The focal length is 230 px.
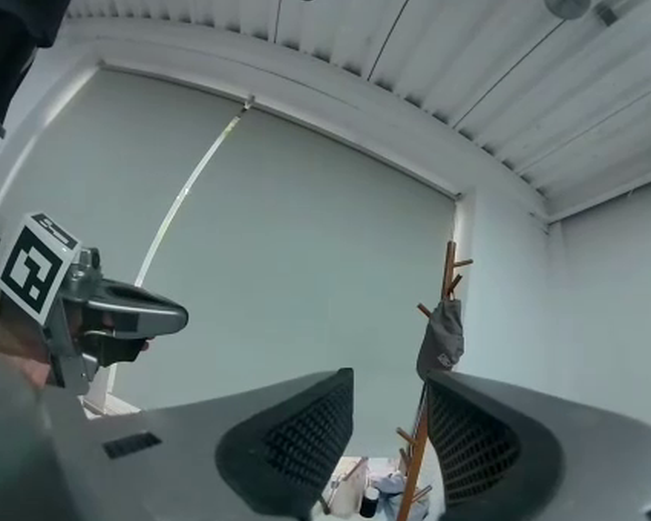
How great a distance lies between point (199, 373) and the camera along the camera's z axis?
47.16 inches

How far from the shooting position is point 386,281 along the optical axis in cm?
150.0

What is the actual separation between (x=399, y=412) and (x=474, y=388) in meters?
1.57

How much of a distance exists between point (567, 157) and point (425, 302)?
1767mm

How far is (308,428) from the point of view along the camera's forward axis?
8.4cm

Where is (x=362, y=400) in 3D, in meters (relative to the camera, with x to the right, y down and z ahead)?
(0.189, 0.862, 1.283)

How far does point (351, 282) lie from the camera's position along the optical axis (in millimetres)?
1460

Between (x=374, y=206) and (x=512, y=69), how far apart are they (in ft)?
4.44

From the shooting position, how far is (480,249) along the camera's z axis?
4.582 feet

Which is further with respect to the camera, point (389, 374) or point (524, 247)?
point (524, 247)

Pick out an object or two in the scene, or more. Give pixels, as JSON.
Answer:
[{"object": "stand", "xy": [406, 507]}]

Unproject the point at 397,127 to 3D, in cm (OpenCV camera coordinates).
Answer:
(49.7, -101.1, 154.9)

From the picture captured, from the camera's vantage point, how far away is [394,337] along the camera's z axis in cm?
140.9

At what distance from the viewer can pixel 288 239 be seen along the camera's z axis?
146.3 cm

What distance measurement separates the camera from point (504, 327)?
1.28m

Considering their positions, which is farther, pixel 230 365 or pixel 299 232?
pixel 299 232

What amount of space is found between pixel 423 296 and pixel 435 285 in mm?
140
